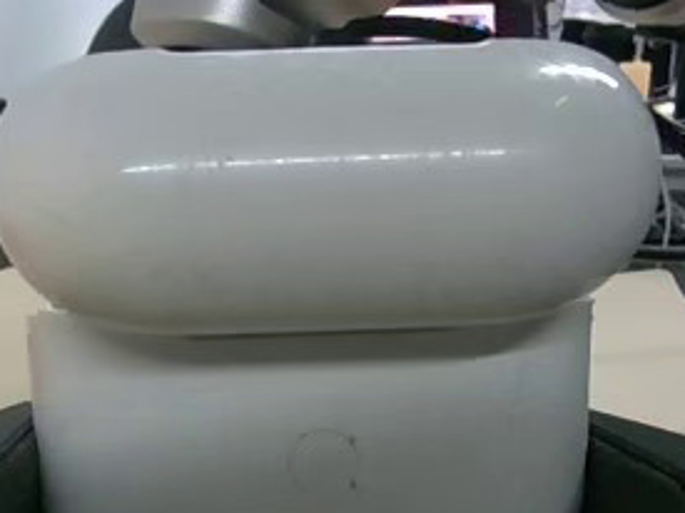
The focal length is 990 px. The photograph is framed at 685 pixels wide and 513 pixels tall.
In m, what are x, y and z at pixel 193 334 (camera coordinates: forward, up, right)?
(0.079, -0.006, -0.013)

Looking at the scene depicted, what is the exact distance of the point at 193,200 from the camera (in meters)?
0.075

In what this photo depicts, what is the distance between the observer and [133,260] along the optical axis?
75 mm

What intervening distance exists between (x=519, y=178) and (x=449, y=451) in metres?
0.023

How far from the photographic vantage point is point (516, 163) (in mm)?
78

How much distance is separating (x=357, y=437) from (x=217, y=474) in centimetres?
1.2

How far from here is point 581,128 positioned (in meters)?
0.081

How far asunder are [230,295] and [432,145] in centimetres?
2.0

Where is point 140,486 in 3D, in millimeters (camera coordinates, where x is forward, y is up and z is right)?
(80, -20, -17)

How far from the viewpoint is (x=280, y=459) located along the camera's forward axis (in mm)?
80

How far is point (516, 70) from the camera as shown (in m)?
0.083

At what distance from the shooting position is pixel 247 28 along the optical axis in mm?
241

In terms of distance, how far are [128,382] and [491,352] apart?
31mm

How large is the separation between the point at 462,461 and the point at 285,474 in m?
0.015

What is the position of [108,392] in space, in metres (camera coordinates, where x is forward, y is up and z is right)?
(0.080, -0.012, -0.020)

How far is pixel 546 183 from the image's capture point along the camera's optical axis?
78 mm

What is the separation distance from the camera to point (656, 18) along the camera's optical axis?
0.281m

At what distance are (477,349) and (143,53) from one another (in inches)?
1.50
